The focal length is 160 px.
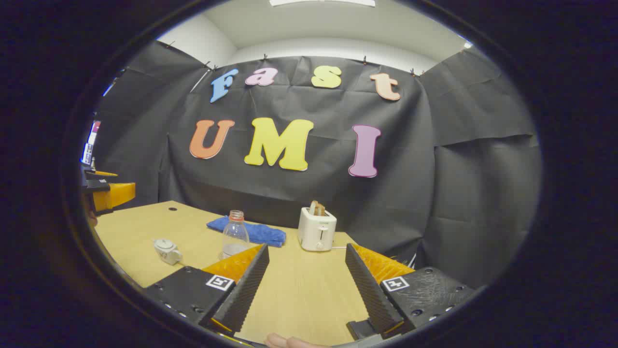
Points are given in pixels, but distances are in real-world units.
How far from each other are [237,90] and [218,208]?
97.8cm

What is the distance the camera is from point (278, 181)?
807mm

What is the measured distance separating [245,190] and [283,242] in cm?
40.8

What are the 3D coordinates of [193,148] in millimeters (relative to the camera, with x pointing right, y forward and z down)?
(-849, 861, -239)

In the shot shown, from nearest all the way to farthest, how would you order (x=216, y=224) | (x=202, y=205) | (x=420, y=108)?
(x=216, y=224), (x=420, y=108), (x=202, y=205)

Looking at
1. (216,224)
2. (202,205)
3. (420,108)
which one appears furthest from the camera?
(202,205)

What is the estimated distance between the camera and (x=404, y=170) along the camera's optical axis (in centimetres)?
69.3

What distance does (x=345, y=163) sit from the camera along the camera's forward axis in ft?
2.52

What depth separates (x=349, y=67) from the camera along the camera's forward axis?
0.84 meters

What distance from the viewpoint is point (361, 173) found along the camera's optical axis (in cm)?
74.2

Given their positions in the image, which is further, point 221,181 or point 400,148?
point 221,181

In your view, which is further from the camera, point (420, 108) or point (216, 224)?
point (420, 108)

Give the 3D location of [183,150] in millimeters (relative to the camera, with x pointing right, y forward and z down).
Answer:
(-966, 859, -234)

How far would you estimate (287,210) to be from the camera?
0.81m

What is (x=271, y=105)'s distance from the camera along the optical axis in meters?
0.84

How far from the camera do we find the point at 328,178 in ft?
2.57

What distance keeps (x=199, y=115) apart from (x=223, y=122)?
336 millimetres

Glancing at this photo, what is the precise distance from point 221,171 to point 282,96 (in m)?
0.66

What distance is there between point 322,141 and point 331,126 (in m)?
0.11

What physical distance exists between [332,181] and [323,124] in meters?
0.35

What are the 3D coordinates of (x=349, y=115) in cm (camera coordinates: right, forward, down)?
(22.4, 80.1, -40.2)

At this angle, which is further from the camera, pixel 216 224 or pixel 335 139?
pixel 335 139

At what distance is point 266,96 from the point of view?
0.86 m
